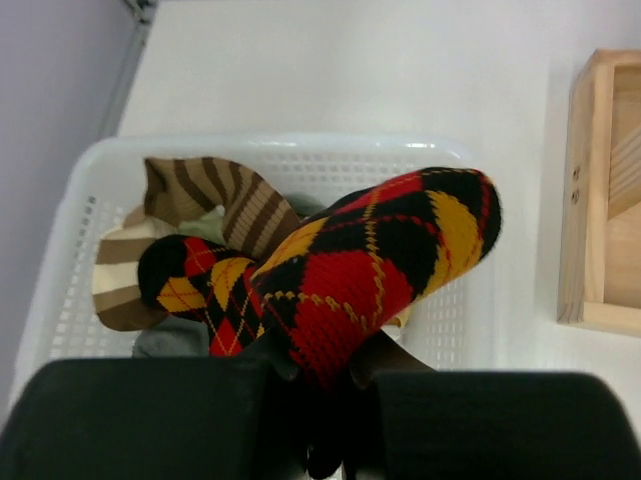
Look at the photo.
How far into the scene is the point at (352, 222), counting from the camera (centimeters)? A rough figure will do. 9 cm
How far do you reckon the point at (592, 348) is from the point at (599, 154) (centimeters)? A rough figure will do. 16 cm
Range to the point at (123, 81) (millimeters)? 527 mm
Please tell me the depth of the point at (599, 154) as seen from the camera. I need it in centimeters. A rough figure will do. 31 cm
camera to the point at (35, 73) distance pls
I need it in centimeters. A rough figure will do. 44 cm
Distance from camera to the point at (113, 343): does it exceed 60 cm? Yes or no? no
